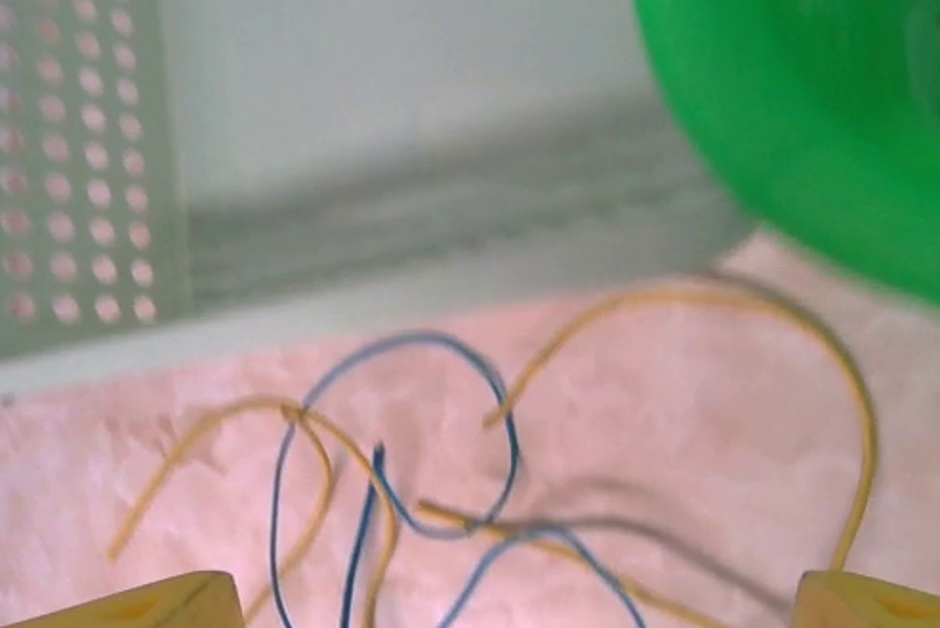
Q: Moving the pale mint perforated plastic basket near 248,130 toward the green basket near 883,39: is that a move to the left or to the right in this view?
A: right
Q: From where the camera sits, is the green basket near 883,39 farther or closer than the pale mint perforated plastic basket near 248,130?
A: closer
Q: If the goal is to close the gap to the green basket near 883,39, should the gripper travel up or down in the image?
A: up
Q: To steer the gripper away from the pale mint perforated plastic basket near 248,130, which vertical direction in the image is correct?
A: down
